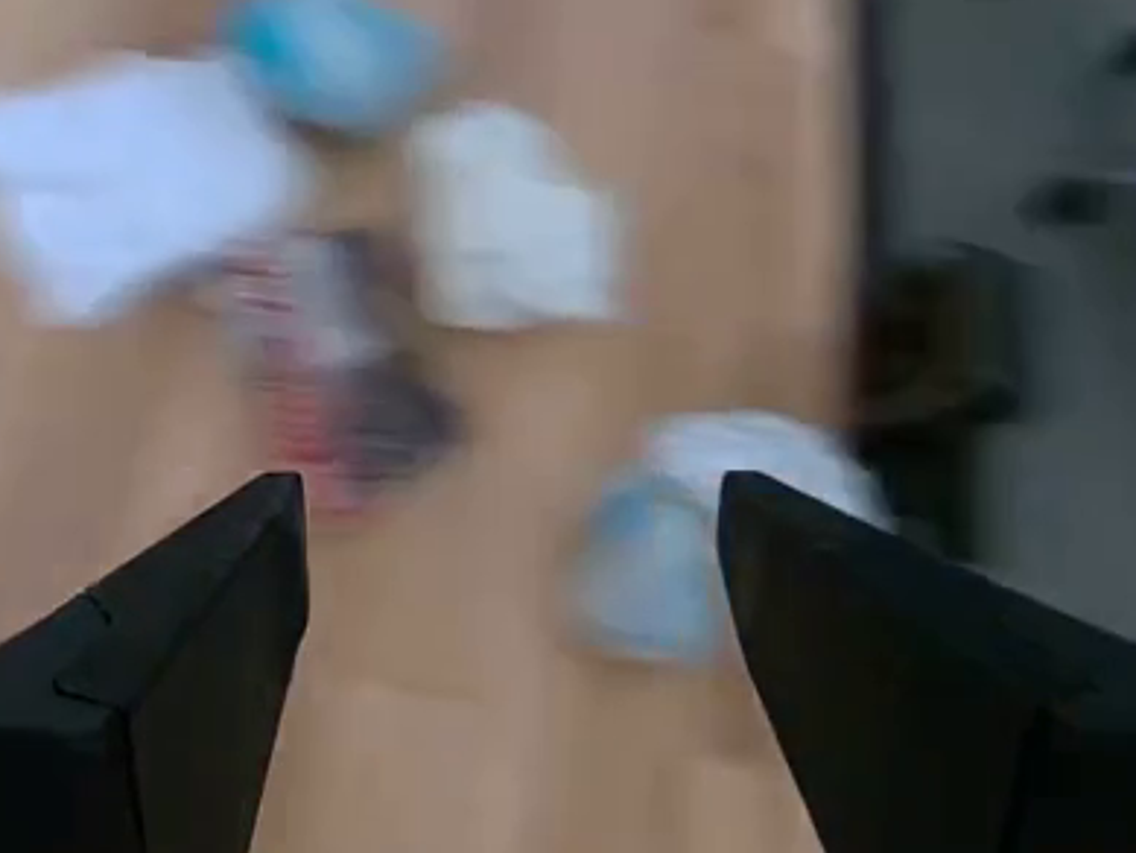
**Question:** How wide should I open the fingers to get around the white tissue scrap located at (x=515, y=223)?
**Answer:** around 5.8 cm

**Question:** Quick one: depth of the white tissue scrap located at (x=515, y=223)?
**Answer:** around 26.6 cm

